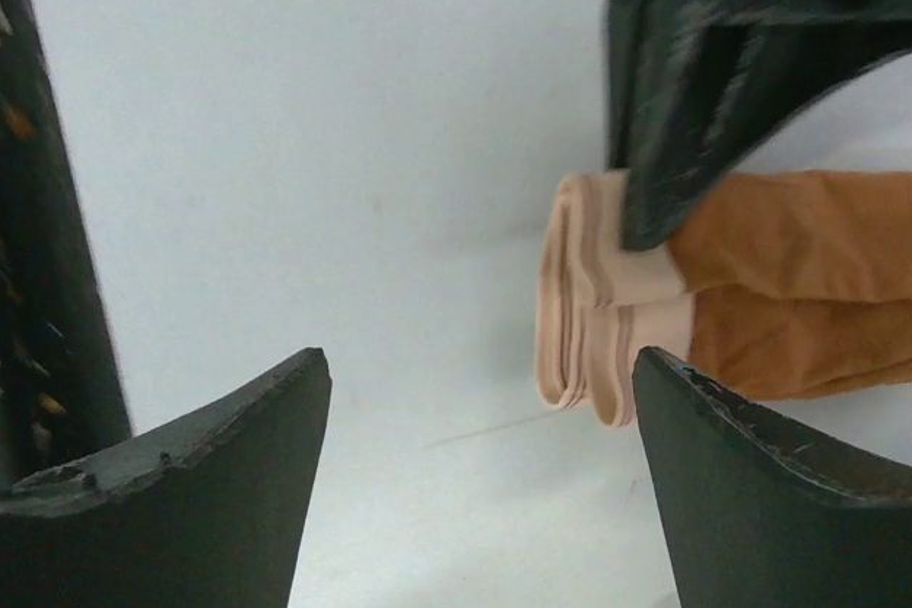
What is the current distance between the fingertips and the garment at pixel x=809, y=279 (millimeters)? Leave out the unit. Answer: 158
